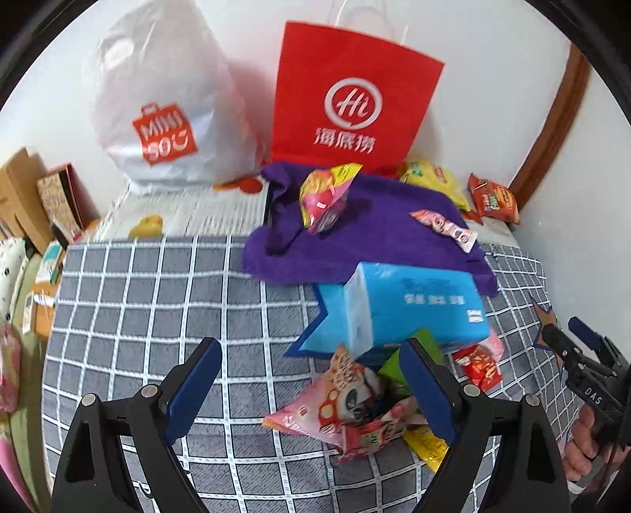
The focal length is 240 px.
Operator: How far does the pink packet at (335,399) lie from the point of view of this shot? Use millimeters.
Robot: 154 mm
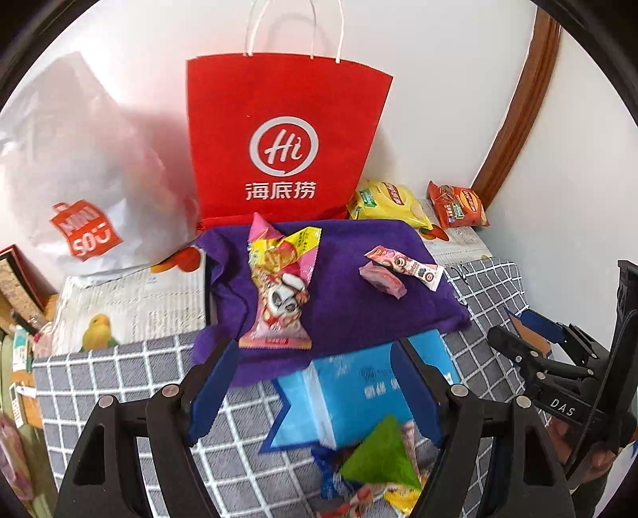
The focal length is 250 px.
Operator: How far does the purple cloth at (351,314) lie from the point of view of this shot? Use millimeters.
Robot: 314 mm
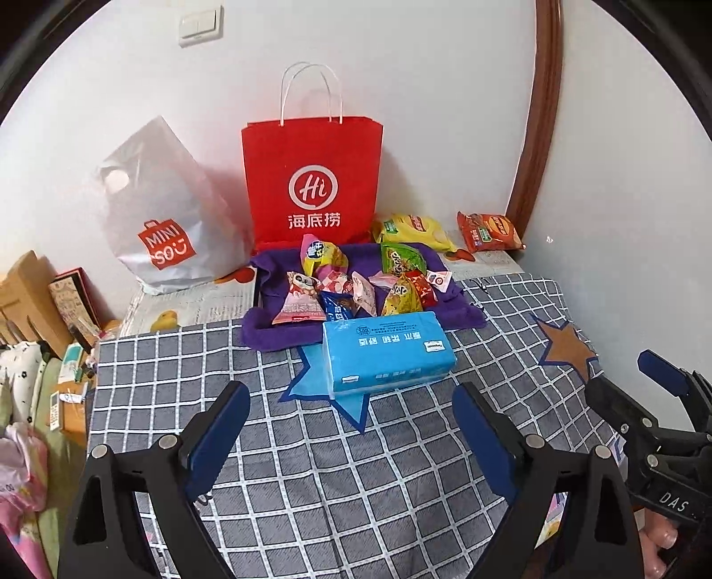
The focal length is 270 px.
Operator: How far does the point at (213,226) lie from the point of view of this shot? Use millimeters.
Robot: 411 mm
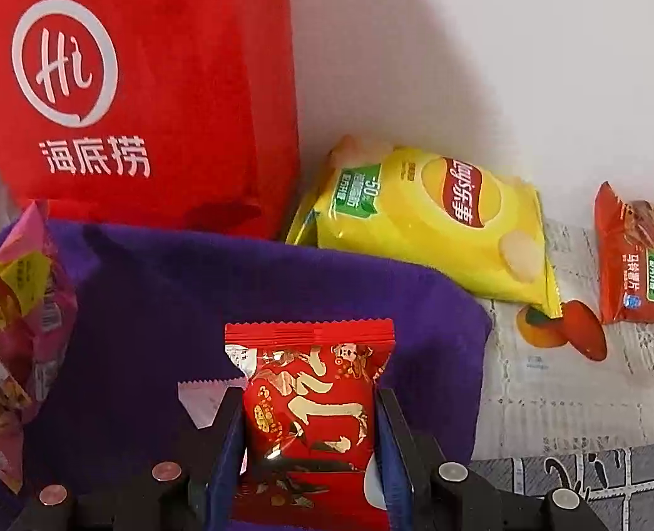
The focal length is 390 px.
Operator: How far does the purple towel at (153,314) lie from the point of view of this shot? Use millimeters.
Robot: 225 mm
